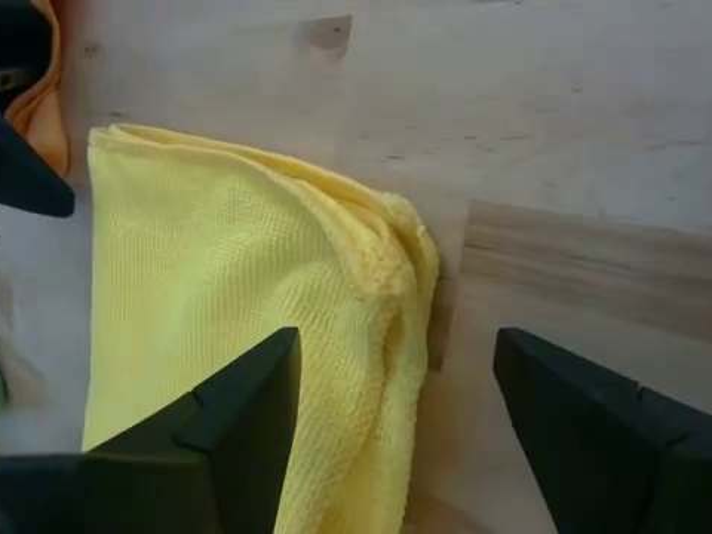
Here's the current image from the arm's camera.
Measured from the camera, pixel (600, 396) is 7.3 cm away.
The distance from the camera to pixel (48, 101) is 23.8 cm.
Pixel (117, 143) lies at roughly 16.9 cm from the camera.
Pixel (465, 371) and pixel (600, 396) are 4.5 cm apart.
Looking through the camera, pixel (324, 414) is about 12.4 cm away.
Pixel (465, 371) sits 11.6 cm from the camera.
